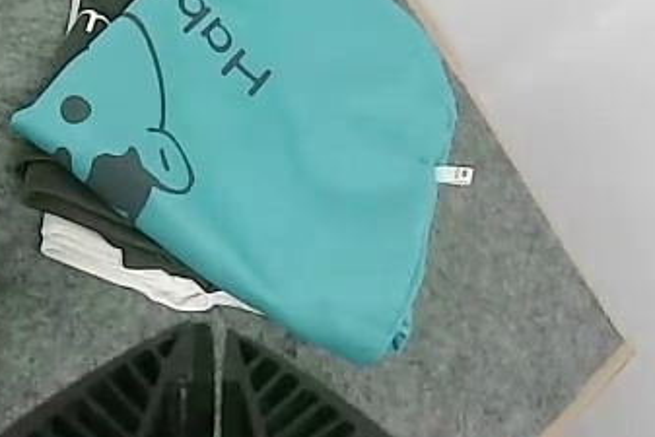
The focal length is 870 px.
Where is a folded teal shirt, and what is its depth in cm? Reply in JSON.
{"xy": [263, 129], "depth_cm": 32.0}
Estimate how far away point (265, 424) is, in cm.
10.9
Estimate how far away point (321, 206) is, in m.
0.317
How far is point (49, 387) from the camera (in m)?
0.292
